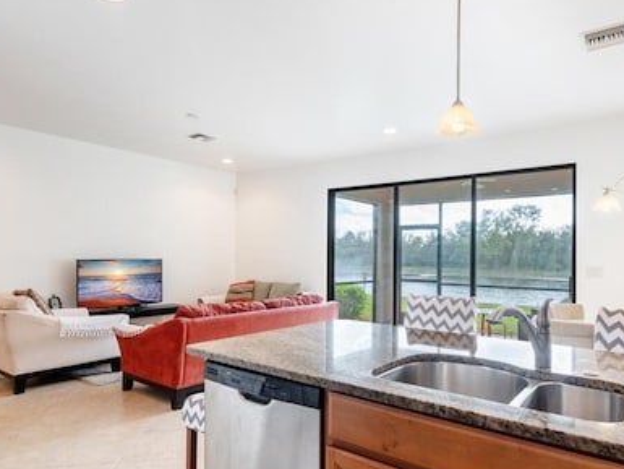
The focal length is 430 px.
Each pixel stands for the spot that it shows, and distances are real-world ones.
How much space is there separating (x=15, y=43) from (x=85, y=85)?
74 centimetres

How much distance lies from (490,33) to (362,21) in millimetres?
861

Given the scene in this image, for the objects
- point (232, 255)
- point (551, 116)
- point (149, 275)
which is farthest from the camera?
point (232, 255)

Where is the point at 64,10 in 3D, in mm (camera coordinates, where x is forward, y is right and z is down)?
(2991, -1510, -1383)

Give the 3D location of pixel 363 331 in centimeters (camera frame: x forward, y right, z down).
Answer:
(214, 28, 50)

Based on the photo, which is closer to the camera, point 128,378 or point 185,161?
point 128,378

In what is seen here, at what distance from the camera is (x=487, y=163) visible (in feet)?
17.0

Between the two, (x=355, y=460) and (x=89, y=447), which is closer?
(x=355, y=460)

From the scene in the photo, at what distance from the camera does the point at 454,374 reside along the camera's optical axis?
5.38ft

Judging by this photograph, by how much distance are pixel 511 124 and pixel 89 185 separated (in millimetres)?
5528

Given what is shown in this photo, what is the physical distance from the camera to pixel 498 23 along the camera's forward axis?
8.74ft

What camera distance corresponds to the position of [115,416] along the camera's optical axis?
359cm

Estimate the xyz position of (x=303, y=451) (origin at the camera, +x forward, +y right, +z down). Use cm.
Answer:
(143, -2, 74)

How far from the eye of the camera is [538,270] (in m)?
4.74

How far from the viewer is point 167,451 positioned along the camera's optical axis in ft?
9.58

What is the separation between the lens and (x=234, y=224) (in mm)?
8078

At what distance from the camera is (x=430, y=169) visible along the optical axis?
18.8 ft

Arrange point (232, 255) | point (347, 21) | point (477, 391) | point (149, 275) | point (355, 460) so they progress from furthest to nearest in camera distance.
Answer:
point (232, 255) → point (149, 275) → point (347, 21) → point (477, 391) → point (355, 460)

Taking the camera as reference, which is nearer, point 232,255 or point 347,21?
point 347,21

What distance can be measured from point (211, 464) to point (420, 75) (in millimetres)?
3154

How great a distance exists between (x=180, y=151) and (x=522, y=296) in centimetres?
517

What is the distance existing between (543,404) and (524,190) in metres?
4.23

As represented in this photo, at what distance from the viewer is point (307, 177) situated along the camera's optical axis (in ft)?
23.4
